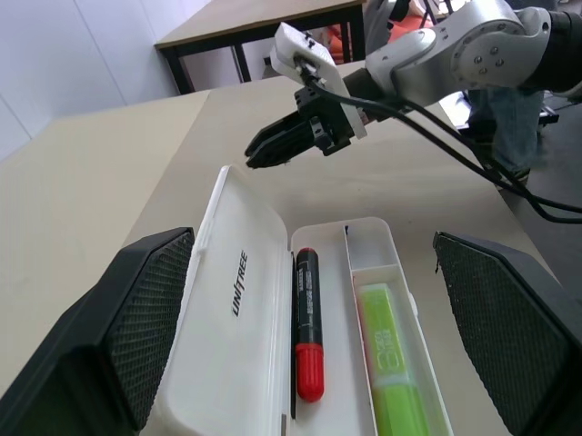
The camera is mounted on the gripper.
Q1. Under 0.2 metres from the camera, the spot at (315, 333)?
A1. No.

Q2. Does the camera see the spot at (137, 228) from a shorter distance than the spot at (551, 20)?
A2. No.

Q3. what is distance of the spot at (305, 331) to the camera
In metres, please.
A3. Roughly 0.243 metres.

